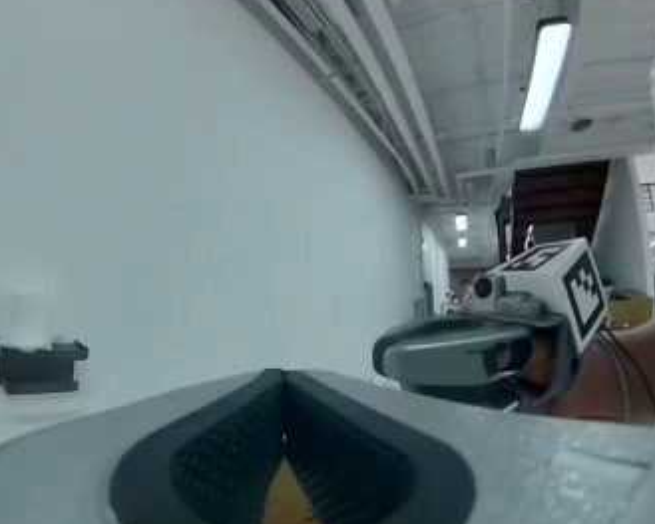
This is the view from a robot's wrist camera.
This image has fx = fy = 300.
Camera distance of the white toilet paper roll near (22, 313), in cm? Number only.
41.8
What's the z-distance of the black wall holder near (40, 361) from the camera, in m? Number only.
0.414
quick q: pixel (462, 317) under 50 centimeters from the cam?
yes
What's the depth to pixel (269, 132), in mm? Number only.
1190
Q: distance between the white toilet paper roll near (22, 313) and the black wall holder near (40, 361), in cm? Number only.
10.5
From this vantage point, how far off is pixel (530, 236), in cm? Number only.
329.1
